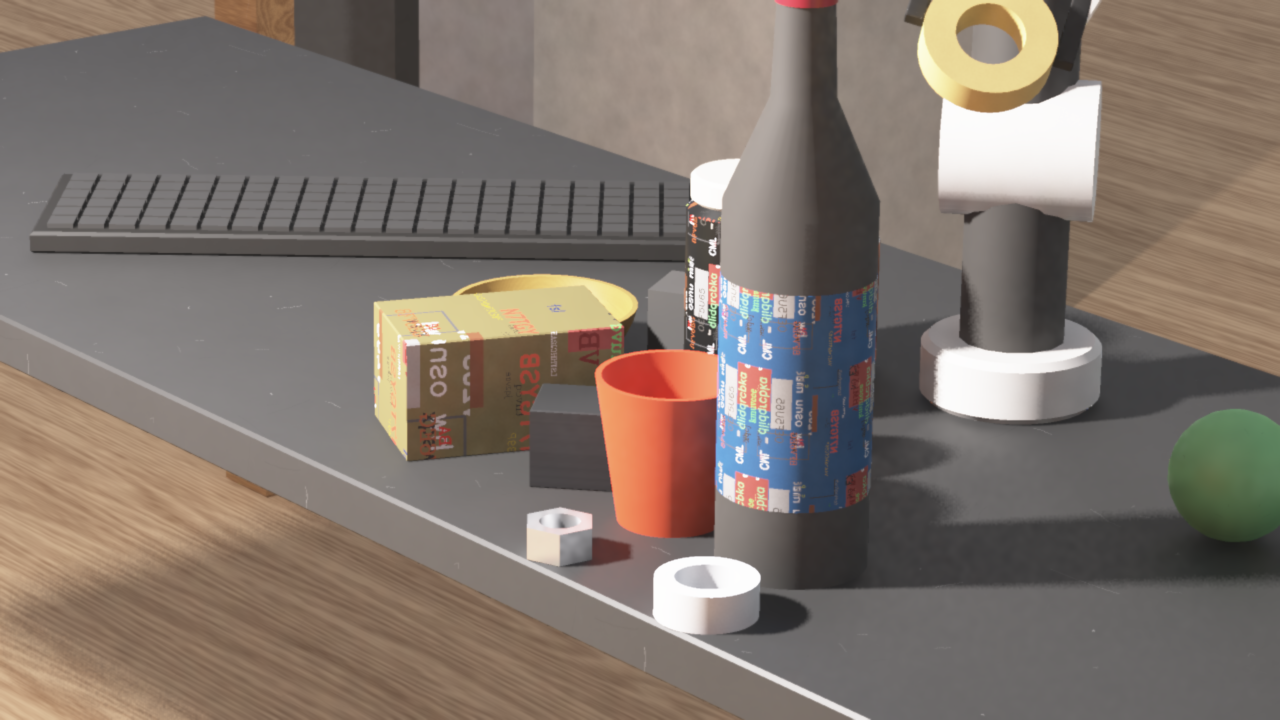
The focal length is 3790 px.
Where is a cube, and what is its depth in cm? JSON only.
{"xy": [568, 439], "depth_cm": 195.6}
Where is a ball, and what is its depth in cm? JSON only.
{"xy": [1228, 475], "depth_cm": 187.1}
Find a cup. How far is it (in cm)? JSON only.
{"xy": [661, 440], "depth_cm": 187.8}
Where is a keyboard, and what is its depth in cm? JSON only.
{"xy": [364, 217], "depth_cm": 235.8}
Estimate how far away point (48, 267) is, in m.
2.31
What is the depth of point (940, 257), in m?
4.31
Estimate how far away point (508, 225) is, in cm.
235.6
